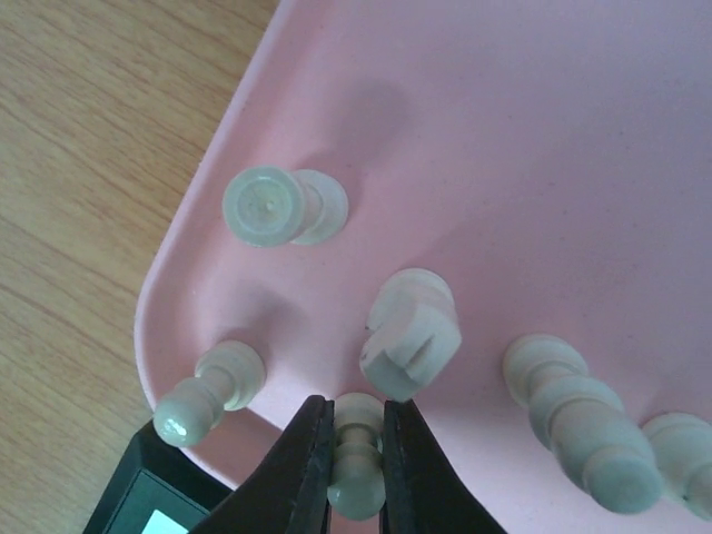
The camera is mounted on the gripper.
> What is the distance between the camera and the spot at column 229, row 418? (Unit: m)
0.106
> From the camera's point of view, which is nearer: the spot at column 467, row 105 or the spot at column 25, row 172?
spot at column 467, row 105
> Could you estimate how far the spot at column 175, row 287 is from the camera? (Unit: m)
0.101
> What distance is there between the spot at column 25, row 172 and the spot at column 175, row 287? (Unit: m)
0.055
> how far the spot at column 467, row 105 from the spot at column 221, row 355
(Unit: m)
0.078
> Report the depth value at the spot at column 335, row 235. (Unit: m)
0.098
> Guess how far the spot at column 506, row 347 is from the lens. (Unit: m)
0.097
